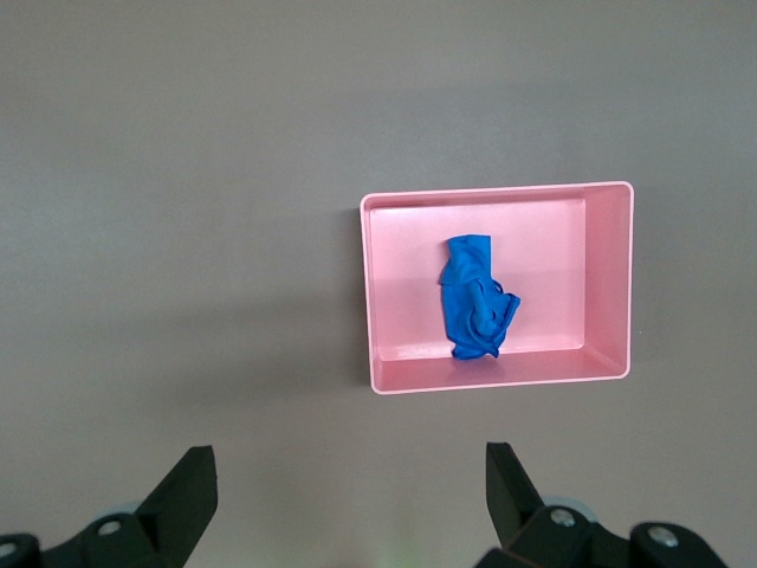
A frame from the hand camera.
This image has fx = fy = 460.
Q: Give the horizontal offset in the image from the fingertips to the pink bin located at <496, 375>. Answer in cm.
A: Should be 16.0 cm right.
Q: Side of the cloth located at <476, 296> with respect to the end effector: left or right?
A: Confirmed: right.
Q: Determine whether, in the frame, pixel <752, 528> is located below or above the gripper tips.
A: Pixel <752, 528> appears below the gripper tips in the frame.
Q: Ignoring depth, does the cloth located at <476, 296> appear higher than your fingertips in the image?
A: Yes.
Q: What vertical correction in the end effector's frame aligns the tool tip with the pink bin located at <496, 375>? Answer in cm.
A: Move the gripper 10.1 cm down.
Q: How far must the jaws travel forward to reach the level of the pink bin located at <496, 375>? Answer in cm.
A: 40.4 cm or so.
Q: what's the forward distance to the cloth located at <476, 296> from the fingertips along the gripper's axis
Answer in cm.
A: 40.8 cm.
